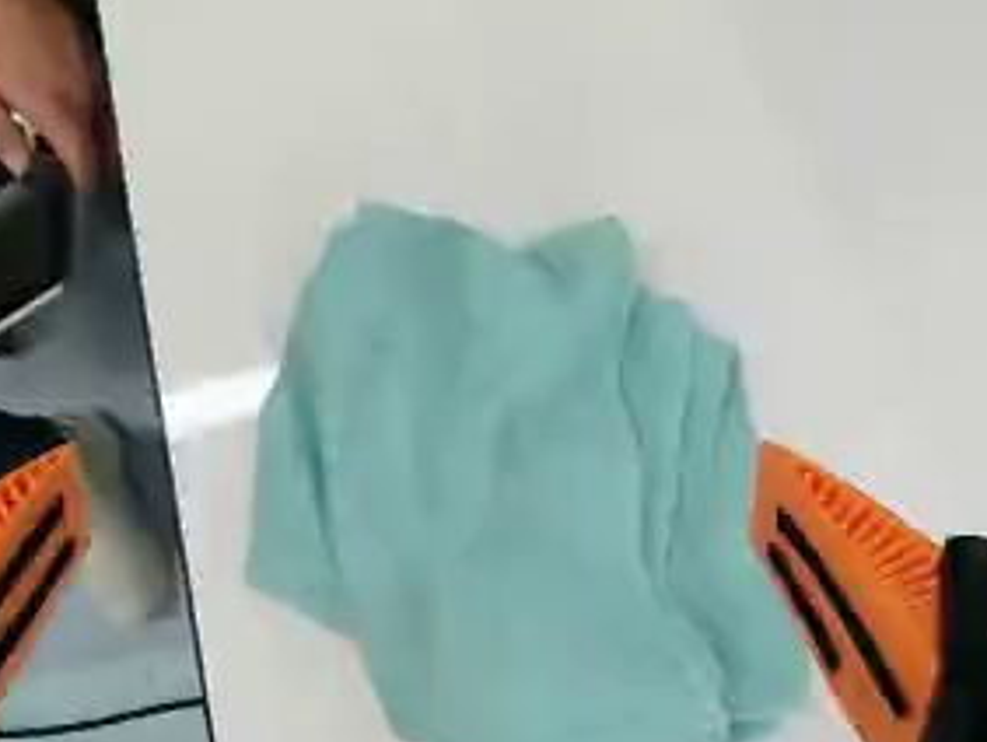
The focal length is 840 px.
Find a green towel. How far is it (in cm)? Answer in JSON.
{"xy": [526, 512], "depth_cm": 27.2}
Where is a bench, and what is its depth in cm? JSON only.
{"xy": [929, 40], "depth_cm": 33.9}
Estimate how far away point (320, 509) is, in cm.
30.0
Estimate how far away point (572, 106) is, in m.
0.358
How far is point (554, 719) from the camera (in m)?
0.252
